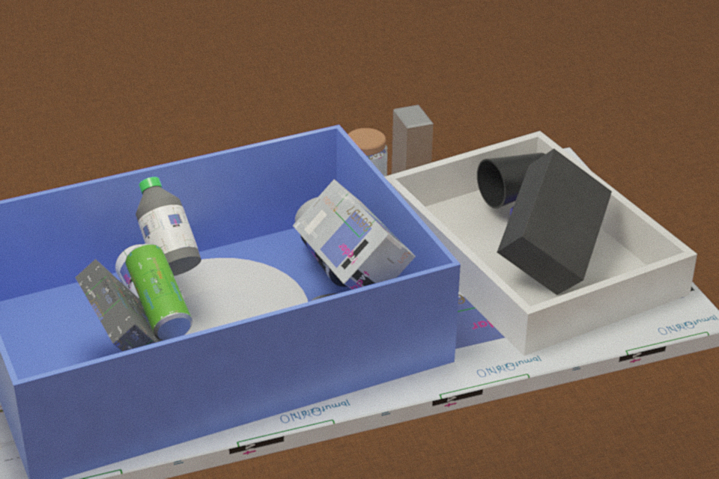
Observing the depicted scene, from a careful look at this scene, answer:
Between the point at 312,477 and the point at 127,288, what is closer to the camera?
the point at 127,288

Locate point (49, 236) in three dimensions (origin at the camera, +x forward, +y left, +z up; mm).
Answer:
(2042, 452, 5)

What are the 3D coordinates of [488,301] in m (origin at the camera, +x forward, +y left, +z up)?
(2.027, -0.187, -0.091)

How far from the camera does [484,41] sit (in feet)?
15.776

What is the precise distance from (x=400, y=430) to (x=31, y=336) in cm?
136.9

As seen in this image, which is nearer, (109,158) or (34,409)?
(34,409)

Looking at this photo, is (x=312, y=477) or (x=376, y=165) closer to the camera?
(x=376, y=165)

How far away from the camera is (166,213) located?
1.944 meters

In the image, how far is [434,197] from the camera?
7.481 feet

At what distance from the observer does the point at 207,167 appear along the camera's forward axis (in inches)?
82.45

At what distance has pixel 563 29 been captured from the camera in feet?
16.036

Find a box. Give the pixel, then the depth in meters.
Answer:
[352, 239], 1.885 meters

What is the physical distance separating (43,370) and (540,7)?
342.6 cm

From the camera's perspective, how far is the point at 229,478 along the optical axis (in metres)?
3.082

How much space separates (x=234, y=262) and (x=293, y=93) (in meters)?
2.432

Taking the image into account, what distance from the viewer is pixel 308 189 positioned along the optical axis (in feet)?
7.212

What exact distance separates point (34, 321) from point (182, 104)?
247.1cm

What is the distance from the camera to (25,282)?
2067mm
